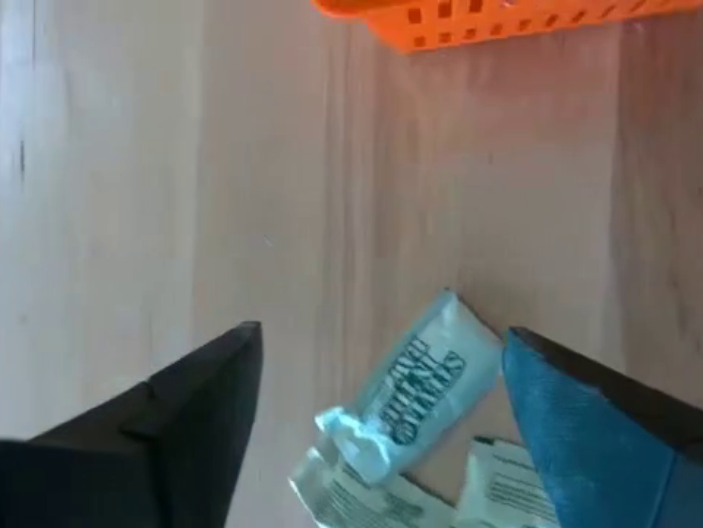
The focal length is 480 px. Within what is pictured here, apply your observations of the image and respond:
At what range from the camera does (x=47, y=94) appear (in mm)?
179

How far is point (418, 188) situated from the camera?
5.94 inches

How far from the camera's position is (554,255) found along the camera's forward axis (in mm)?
143

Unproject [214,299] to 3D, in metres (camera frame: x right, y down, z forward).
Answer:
(-0.048, 0.013, 0.166)

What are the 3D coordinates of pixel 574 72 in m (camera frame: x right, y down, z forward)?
(0.066, -0.057, 0.141)

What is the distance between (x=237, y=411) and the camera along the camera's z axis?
87mm

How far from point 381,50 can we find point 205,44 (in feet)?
0.206

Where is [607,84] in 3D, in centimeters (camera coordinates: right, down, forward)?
(7.5, -5.3, 13.9)

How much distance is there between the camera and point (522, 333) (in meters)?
0.103

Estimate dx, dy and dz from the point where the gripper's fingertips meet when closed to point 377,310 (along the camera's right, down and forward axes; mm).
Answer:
(-1, -5, 45)

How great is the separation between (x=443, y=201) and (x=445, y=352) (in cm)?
4.7

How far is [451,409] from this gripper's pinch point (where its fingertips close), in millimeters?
48

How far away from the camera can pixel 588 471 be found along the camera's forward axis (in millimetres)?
76

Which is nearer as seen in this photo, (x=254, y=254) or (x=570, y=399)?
(x=570, y=399)

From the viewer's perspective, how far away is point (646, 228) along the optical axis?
0.137 m

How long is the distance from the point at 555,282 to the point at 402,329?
0.049m

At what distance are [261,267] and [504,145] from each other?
3.45 inches

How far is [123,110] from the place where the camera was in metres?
0.173

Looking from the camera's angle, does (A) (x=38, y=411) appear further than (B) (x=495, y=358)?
Yes

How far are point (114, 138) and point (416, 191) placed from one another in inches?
4.43

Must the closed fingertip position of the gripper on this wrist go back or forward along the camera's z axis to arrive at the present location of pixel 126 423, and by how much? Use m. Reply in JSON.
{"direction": "back", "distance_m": 0.048}

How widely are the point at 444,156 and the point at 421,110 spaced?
1.6 cm

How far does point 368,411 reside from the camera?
0.488 ft

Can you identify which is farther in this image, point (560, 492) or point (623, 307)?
point (623, 307)

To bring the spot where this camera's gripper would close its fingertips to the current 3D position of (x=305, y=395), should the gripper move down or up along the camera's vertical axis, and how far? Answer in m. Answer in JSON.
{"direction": "down", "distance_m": 0.024}

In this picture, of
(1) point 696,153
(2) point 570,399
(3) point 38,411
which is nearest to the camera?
(2) point 570,399

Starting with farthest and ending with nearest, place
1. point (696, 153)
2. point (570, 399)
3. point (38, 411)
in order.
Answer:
1. point (38, 411)
2. point (696, 153)
3. point (570, 399)
